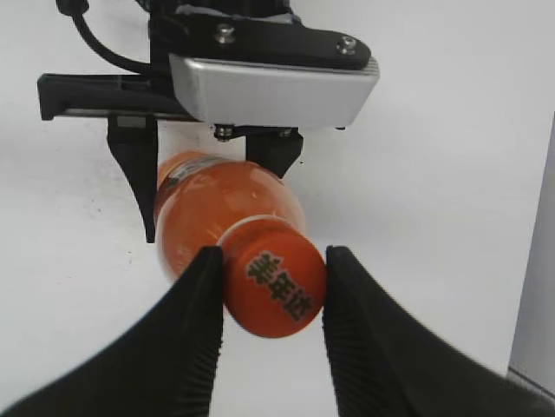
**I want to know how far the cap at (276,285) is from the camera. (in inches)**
Around 4 in.

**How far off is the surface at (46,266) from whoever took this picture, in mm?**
It's about 324 mm away.

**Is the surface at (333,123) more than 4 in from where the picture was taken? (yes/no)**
yes

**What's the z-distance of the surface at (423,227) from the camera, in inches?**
Depth: 16 in.

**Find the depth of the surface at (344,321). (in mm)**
It's about 93 mm away.

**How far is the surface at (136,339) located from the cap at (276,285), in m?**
About 0.04 m, straight-line.

